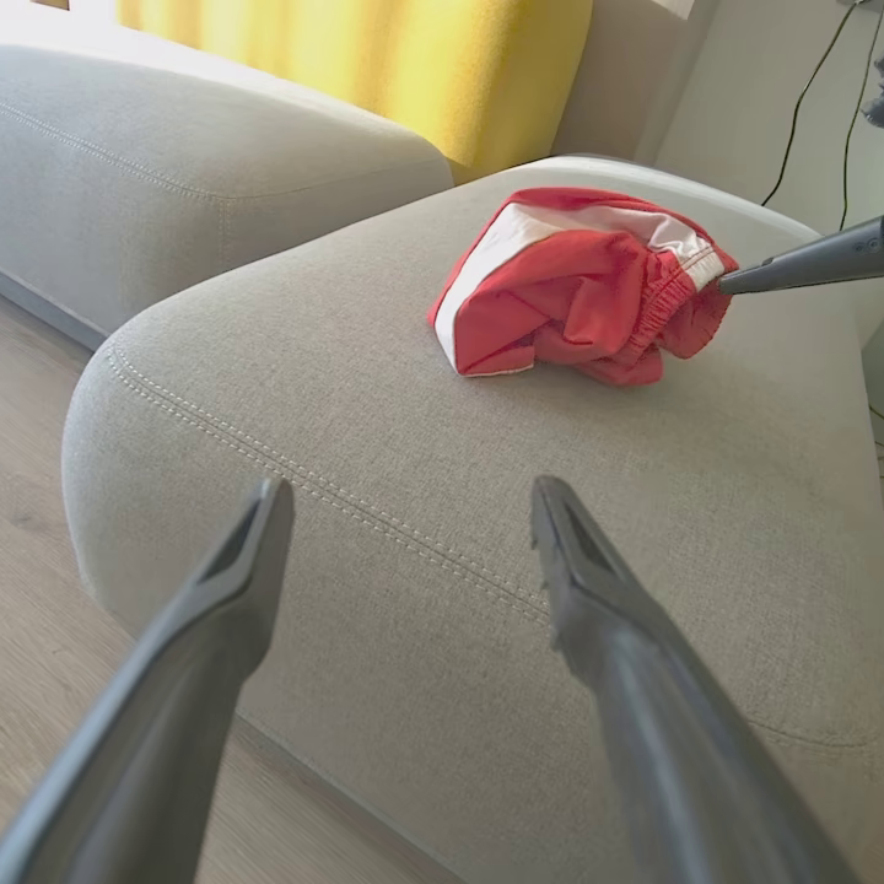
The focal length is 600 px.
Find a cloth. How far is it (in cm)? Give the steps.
Position in the image: (582, 290)
Opposite edges: (577, 367), (588, 189)
Apparent span = sqrt((588 - 577)**2 + (367 - 189)**2) = 178 px
True span ~ 10.9 cm
Depth = focal length * true span / apparent span = 600 * 10.9 / 178 = 36.7 cm
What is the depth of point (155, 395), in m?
0.375
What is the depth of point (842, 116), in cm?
114.6
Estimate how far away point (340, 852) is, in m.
0.476
